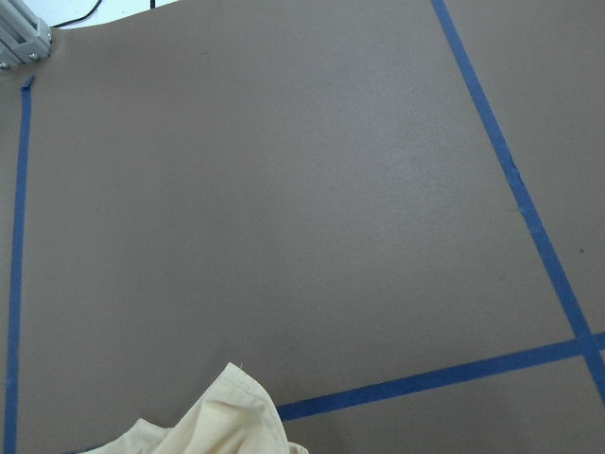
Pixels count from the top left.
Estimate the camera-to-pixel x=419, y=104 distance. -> about 35.3cm
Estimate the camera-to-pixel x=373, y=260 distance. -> about 31.3cm
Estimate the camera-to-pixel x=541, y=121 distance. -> about 32.9cm
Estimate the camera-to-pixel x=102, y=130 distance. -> about 40.2cm
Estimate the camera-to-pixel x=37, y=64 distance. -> about 44.7cm
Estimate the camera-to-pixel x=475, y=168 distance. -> about 32.4cm
